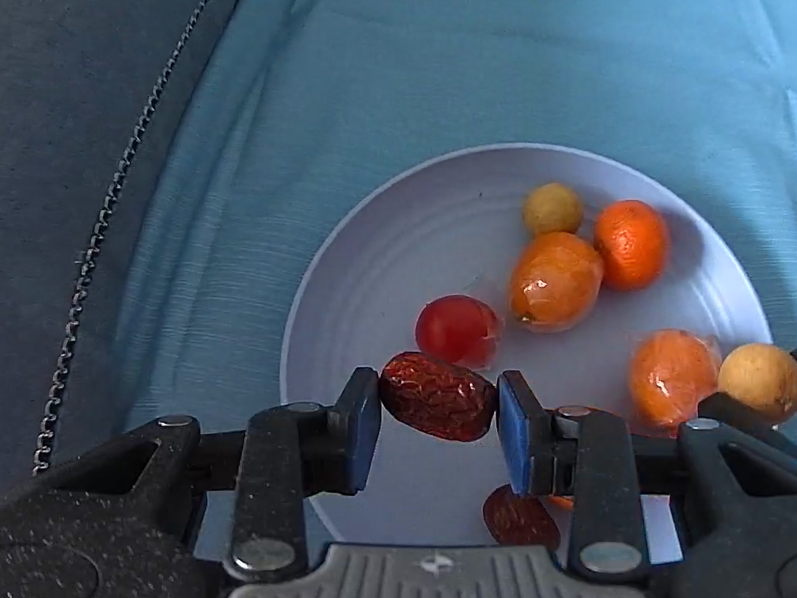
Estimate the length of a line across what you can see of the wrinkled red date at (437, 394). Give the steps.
True span ≈ 1.7 cm
Edges: (424, 431), (448, 364)
Apparent span = √((448 - 424)² + (431 - 364)²) = 71 px
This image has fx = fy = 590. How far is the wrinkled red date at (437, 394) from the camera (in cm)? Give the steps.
Distance = focal length × true span / apparent span = 590 × 1.7 / 71 = 14.1 cm
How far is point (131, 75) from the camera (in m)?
0.223
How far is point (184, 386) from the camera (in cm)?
21.0
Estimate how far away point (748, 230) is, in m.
0.266
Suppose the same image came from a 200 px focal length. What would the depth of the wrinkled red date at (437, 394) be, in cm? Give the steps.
Distance = focal length × true span / apparent span = 200 × 1.7 / 71 = 4.8 cm
